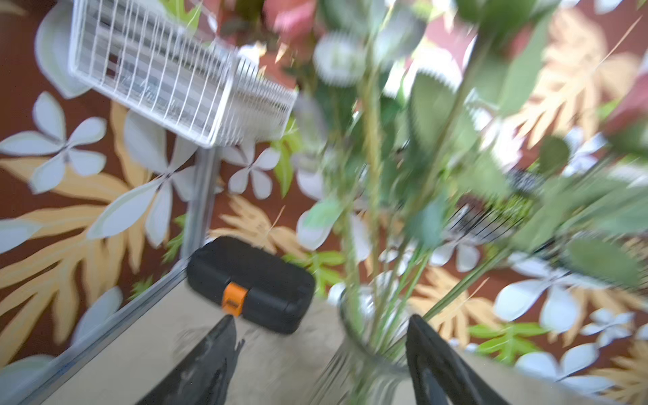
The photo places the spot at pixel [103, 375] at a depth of 28.5 centimetres.
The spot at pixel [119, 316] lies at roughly 40.1 centimetres from the camera.
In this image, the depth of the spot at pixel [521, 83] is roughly 10.8 centimetres.
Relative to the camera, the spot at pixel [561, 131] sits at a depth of 43.6 centimetres.
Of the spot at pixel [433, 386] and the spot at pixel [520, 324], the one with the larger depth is the spot at pixel [520, 324].
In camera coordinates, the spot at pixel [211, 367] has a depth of 7.3 centimetres.
